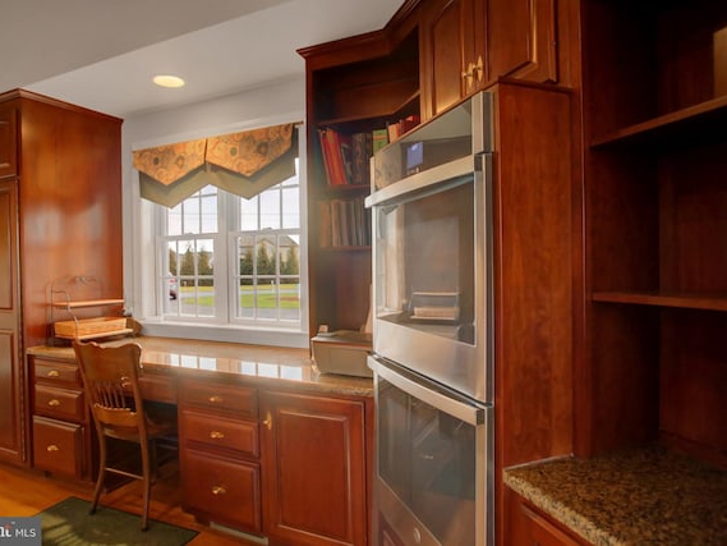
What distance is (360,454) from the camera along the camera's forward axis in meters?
1.79

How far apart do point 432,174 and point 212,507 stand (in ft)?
6.14

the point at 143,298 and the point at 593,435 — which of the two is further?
the point at 143,298

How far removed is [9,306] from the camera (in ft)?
9.13

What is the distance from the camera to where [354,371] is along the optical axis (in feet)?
6.22

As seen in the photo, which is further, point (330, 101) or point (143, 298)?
point (143, 298)

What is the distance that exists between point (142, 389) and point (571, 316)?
6.84 feet

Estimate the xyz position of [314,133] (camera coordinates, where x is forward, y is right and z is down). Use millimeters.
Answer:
(2257, -241, -689)

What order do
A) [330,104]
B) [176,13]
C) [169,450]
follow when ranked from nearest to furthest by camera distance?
[176,13] → [330,104] → [169,450]

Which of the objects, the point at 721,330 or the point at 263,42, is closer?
the point at 721,330

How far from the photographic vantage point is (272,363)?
228 centimetres

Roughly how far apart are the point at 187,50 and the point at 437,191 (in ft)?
5.74

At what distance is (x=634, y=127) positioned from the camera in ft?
3.39

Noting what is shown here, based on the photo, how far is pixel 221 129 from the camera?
294cm

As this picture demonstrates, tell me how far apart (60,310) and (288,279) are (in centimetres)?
146

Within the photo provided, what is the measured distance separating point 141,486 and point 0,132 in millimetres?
2309

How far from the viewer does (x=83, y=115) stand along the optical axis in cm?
306

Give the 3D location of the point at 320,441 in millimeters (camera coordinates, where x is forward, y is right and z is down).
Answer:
(1864, -178, 689)

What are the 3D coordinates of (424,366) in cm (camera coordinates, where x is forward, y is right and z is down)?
(130, 17, 27)

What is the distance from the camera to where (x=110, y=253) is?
3232mm

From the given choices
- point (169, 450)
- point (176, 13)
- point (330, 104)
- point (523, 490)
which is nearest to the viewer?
point (523, 490)

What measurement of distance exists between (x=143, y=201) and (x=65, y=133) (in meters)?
0.62

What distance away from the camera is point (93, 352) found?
88.2 inches
